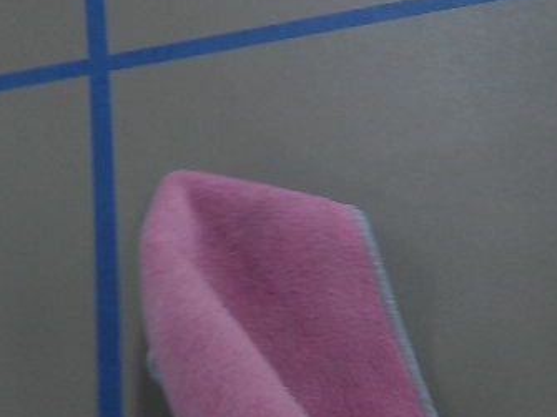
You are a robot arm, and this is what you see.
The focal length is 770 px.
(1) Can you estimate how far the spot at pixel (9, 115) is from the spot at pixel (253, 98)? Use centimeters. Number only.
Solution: 11.8
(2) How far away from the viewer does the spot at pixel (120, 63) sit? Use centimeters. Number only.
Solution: 38.2
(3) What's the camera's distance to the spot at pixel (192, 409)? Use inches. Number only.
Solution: 10.3
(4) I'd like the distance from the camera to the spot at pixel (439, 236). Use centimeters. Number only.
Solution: 32.4
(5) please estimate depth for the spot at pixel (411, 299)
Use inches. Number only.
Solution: 12.3
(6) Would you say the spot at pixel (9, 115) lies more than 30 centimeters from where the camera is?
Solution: yep
